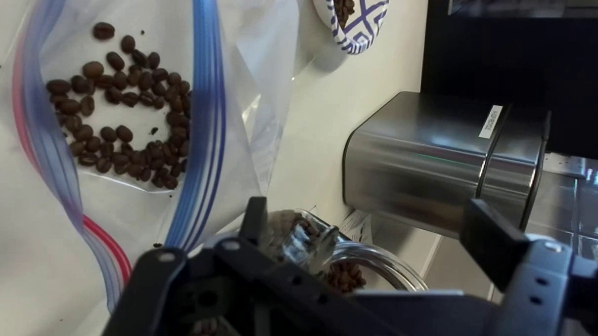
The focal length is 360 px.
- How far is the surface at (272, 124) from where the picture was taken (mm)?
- 189 millimetres or so.
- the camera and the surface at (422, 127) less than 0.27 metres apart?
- Nope
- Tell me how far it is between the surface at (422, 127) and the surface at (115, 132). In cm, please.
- 38.8 centimetres or so.
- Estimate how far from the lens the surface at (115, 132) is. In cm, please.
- Estimated at 20.8 centimetres.
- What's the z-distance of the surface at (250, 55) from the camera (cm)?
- Around 18.7 centimetres.
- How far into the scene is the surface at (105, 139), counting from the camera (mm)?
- About 204 millimetres.
